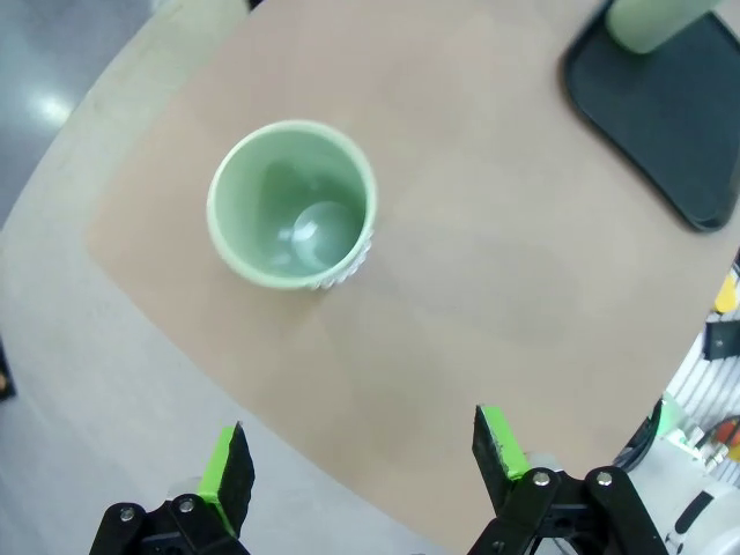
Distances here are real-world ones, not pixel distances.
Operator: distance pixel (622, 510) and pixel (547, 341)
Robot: The vector from pixel (622, 510) to pixel (547, 341) has a length of 30.8 centimetres.
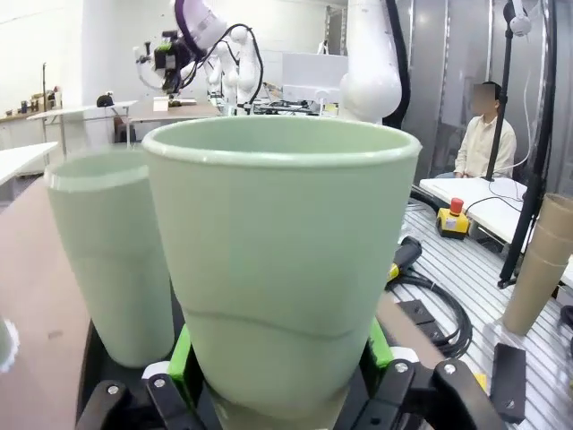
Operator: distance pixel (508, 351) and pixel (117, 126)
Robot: The vector from pixel (508, 351) to pixel (117, 126) has a length of 325.5 centimetres.
